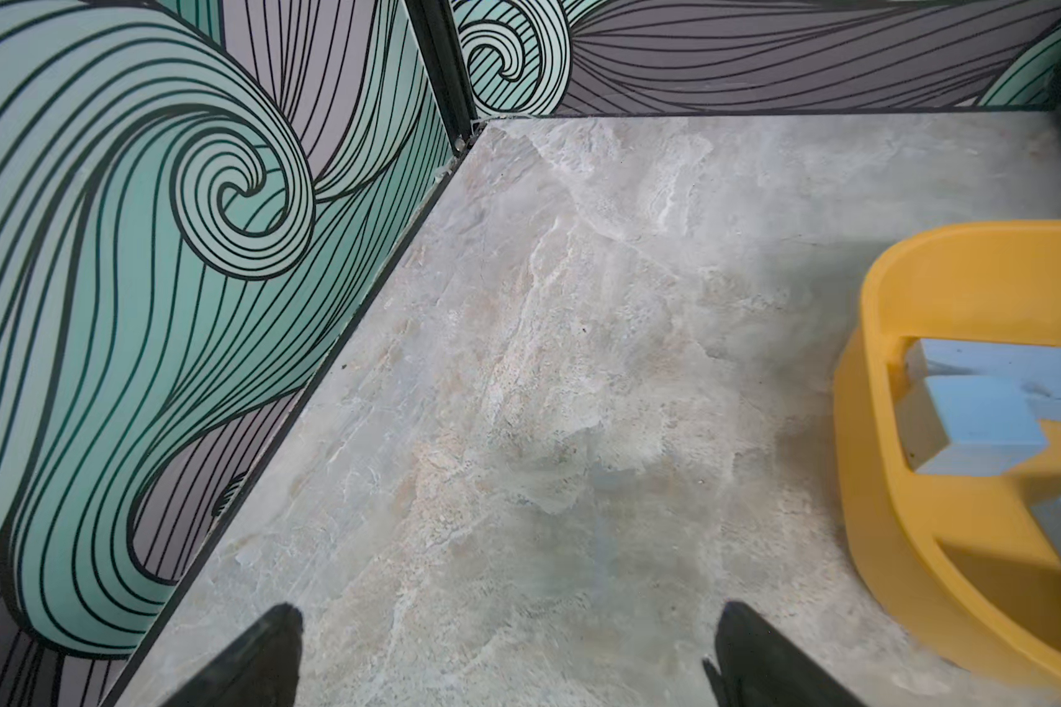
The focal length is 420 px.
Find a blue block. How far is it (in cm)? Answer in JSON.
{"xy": [968, 425], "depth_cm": 16.8}
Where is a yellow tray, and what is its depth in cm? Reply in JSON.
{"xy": [914, 549], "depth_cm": 12.4}
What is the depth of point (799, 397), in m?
0.219
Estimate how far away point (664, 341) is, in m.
0.255
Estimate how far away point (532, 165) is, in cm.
38.3
